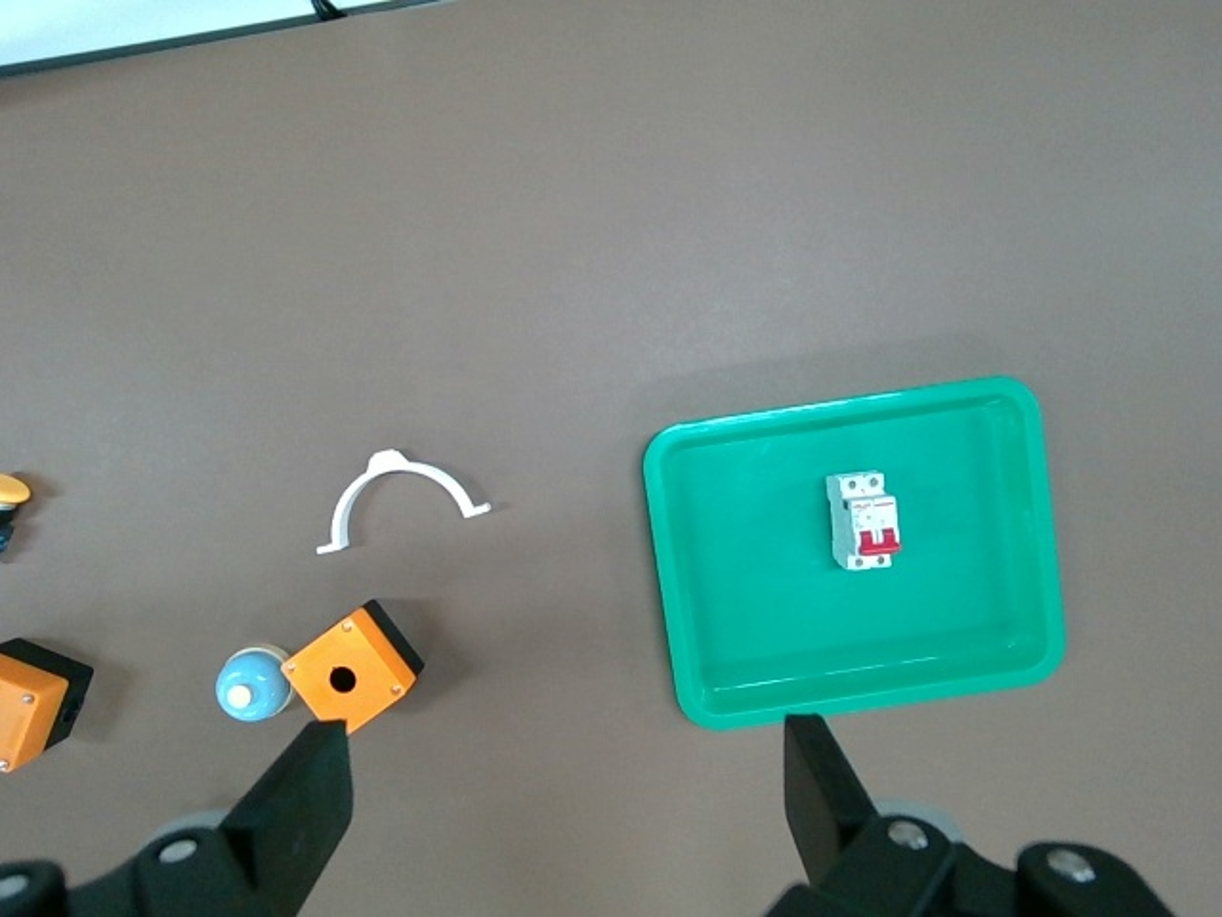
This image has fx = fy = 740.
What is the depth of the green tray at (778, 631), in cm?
61.3
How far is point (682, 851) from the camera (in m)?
0.661
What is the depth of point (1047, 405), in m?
0.631
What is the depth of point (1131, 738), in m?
0.650
